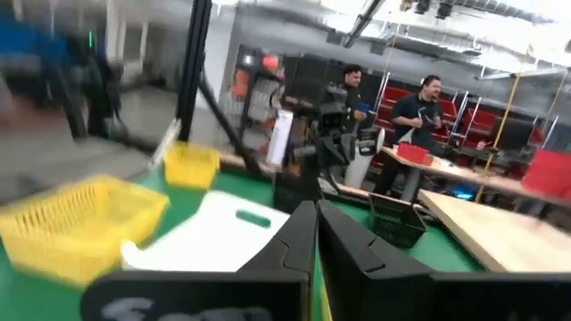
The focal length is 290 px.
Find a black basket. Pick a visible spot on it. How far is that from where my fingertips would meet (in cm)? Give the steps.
Where the fingertips would meet: pixel (314, 210), depth: about 10.9 cm
Black basket: pixel (395, 222), depth: about 58.5 cm
Forward = object depth - fingertip depth = 58.5 - 10.9 = 47.6 cm
Right of the fingertips: about 21.1 cm
Down from the fingertips: about 10.5 cm
Total distance = sqrt(forward^2 + right^2 + down^2) = sqrt(47.6^2 + 21.1^2 + 10.5^2) = 53.1 cm
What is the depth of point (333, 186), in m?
0.786
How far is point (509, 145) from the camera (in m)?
3.293
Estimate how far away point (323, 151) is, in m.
0.582
